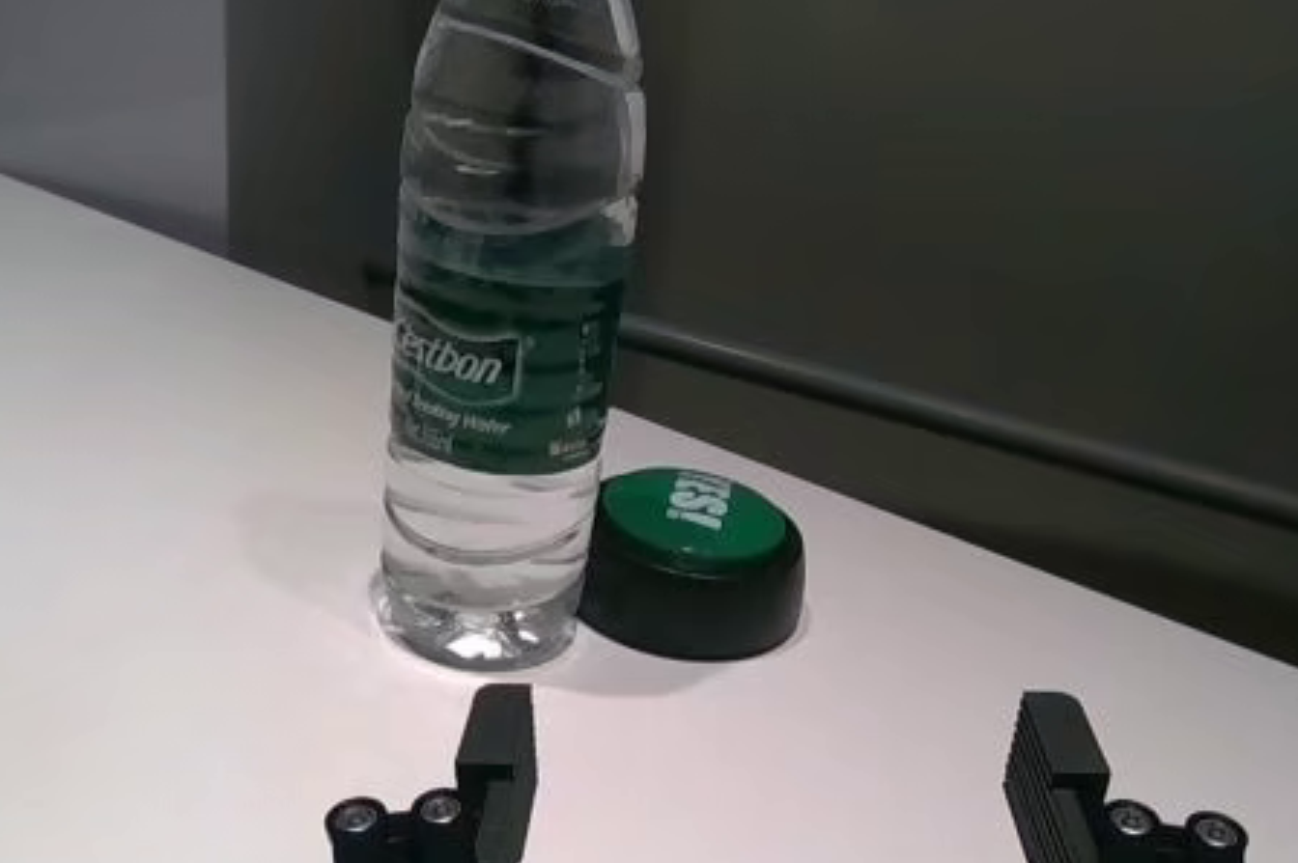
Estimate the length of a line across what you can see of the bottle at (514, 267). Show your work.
True span ≈ 5.9 cm
Edges: (399, 257), (624, 278)
Span in the image = √((624 - 399)² + (278 - 257)²) = 226 px
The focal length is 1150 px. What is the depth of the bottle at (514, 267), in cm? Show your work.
Depth = focal length · true span / span in the image = 1150 · 5.9 / 226 = 30.0 cm
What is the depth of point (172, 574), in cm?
37.0
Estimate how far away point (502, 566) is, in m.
0.34
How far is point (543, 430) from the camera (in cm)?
31.5
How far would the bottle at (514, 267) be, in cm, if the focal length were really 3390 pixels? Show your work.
Depth = focal length · true span / span in the image = 3390 · 5.9 / 226 = 88.5 cm
